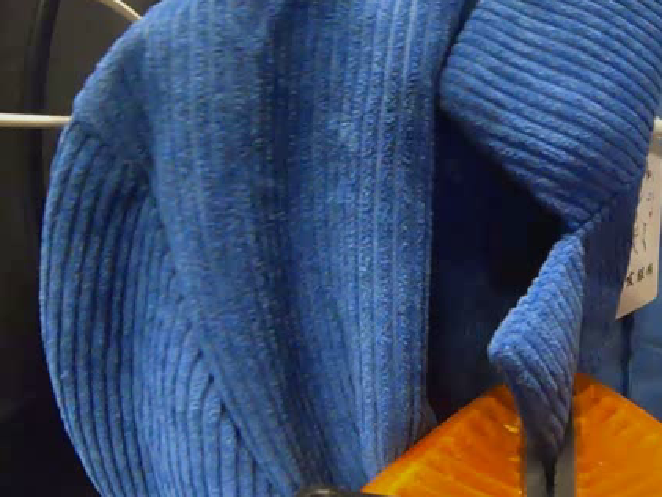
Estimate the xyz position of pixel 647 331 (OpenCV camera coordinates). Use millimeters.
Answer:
(144, 52, 204)

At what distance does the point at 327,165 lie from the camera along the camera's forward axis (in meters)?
0.10

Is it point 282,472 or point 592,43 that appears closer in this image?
point 592,43

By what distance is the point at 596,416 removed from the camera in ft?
0.35

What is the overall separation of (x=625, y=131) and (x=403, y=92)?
0.05 metres

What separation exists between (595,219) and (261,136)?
7.5 cm

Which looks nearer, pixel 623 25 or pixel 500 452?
pixel 623 25

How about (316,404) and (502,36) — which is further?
(316,404)

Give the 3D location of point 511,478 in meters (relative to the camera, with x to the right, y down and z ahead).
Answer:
(0.031, 0.057, 0.092)

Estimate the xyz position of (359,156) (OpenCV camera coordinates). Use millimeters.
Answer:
(5, -20, 97)

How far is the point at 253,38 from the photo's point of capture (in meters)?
0.09

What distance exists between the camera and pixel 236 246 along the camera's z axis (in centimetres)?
10.2

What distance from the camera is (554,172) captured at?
0.09 m

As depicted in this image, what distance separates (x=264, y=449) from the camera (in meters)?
0.12

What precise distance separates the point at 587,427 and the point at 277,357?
73mm

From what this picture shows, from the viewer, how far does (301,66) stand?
9.5 cm

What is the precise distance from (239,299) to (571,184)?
0.245 ft

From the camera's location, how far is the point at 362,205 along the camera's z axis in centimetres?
9.9

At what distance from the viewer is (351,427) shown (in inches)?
4.56

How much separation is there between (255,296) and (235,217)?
0.061 ft
